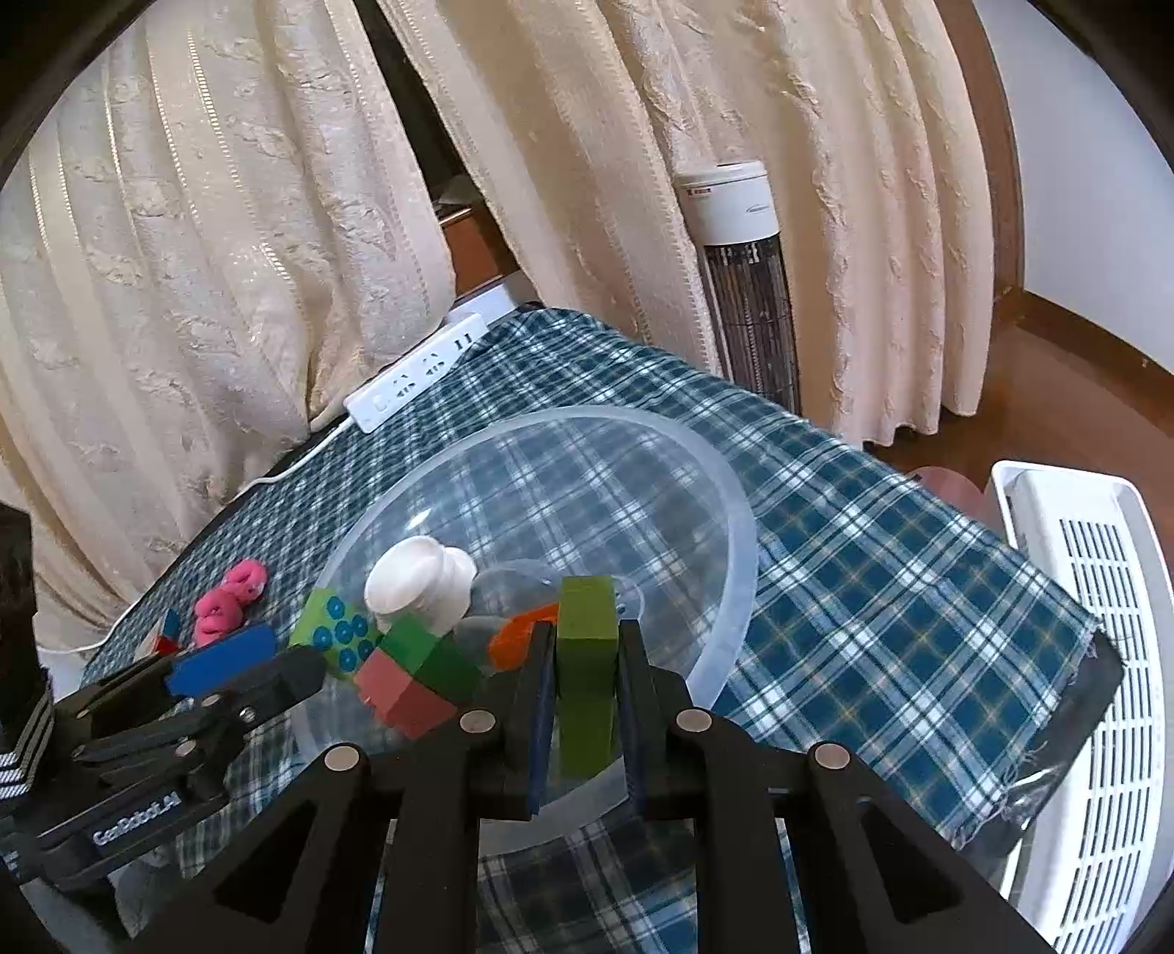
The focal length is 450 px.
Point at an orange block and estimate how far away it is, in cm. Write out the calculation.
Pixel: (507, 647)
Edges: (494, 666), (544, 605)
Size in pixels = √((544 - 494)² + (666 - 605)²) = 79 px
True size ≈ 3.1 cm
Depth = focal length × true size / size in pixels = 450 × 3.1 / 79 = 17.7 cm
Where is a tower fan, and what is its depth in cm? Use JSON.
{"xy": [727, 203], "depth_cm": 41.6}
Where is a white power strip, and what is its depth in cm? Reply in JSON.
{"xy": [430, 362], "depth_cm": 46.6}
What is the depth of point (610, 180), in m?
0.395
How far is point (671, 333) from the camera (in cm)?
52.8
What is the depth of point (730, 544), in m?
0.148
